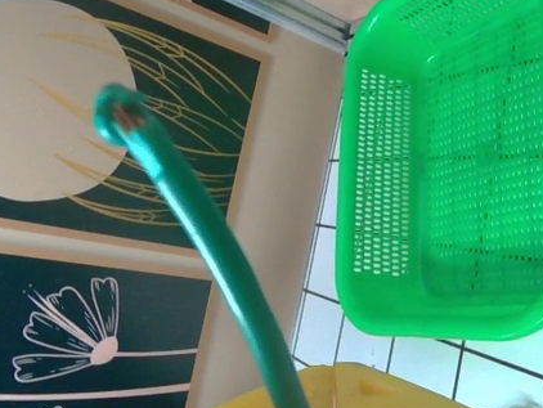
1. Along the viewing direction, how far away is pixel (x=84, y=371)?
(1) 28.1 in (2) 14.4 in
1
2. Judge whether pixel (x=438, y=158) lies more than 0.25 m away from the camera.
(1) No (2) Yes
2
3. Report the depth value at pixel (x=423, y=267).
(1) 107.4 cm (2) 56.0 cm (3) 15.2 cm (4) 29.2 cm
2
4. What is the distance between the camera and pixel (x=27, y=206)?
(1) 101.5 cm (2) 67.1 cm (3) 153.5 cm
2
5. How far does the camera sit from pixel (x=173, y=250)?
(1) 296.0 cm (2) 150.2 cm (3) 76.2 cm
3
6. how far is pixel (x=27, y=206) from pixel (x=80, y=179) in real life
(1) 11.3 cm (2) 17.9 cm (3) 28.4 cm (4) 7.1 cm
4
